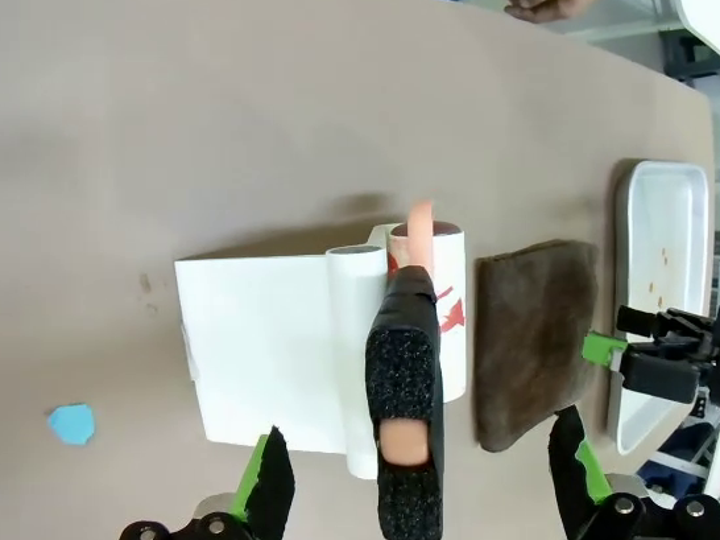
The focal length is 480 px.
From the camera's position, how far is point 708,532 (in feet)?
0.226

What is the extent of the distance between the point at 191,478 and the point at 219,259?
0.430 ft

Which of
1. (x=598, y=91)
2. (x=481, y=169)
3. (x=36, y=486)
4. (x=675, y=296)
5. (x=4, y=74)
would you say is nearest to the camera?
(x=4, y=74)

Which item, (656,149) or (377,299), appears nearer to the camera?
(377,299)

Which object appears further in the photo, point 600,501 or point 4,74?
point 4,74

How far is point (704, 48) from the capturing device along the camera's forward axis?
2.231m

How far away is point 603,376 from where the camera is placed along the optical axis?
490mm

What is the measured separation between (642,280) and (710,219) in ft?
1.045

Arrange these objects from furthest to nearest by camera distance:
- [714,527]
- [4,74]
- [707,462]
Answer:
[707,462] → [4,74] → [714,527]

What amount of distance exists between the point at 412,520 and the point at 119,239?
184 millimetres

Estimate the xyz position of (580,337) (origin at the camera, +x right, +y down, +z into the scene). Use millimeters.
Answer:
(210, 64, 421)

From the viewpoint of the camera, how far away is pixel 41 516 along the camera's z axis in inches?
7.87

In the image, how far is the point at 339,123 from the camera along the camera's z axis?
0.277 metres

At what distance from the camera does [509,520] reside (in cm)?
43.0

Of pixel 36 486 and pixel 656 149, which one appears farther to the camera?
pixel 656 149

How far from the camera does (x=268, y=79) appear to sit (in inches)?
9.80

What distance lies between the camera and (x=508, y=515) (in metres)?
0.427

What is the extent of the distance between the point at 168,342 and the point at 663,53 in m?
3.250

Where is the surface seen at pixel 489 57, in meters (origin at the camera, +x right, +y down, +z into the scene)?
(0.099, -0.165, 0.338)

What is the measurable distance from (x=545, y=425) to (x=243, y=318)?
0.344 metres

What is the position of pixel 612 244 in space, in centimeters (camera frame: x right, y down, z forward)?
(27.1, -2.8, 46.6)

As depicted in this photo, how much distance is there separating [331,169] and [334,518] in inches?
9.30

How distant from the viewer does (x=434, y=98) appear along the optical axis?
1.026 ft
